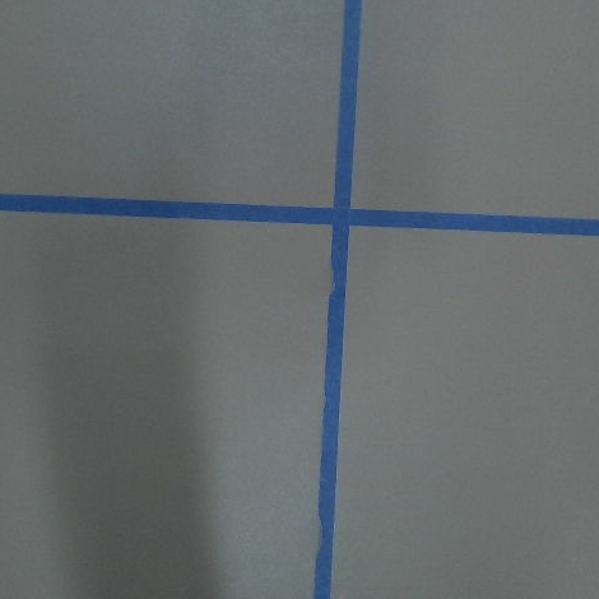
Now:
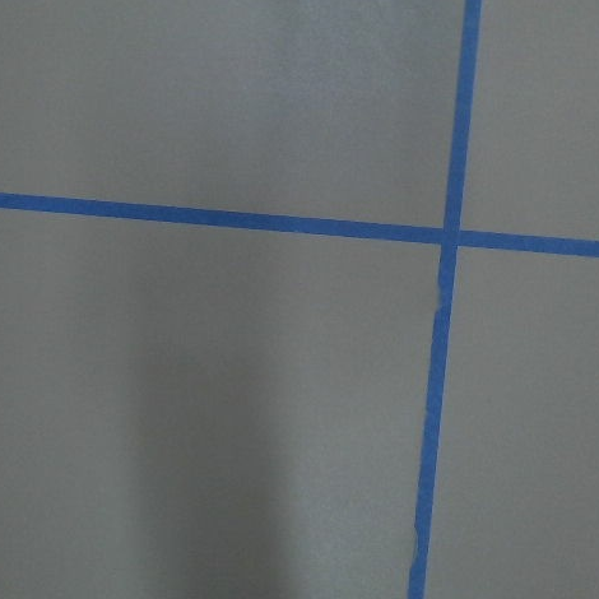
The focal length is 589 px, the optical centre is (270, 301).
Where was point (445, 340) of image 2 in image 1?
[341, 323]
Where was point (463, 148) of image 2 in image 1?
[350, 124]
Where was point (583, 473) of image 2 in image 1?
[482, 448]
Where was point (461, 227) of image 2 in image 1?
[352, 206]
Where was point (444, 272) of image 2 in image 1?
[336, 253]
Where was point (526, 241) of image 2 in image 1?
[418, 218]
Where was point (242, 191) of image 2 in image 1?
[123, 177]
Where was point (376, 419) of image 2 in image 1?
[275, 408]
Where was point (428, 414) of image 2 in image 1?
[328, 399]
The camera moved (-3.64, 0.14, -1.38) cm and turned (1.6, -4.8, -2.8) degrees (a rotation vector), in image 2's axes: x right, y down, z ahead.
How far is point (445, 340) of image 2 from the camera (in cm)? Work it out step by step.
In image 1: (341, 323)
Lens distortion: small
Corrected for the turn = (341, 323) rotated by (-1.6, 4.8, 2.8) degrees = (390, 345)
Disparity in x = 390 − 445 = -55 px
Pixels from centre = 390 − 270 = 120 px
Depth = (focal length × move right − pixels from centre × move ahead) / disparity = (589 × (-3.64) − 120 × (-1.38)) / (-55) = (-2143.96 − (-165.6)) / (-55) = -1978.36 / (-55) = 36.0 cm
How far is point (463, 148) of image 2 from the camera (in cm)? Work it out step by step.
In image 1: (350, 124)
Lens distortion: small
Corrected for the turn = (350, 124) rotated by (-1.6, 4.8, 2.8) degrees = (408, 145)
Disparity in x = 408 − 463 = -55 px
Pixels from centre = 408 − 270 = 138 px
Depth = (focal length × move right − pixels from centre × move ahead) / disparity = (589 × (-3.64) − 138 × (-1.38)) / (-55) = (-2143.96 − (-190.44)) / (-55) = -1953.52 / (-55) = 35.5 cm
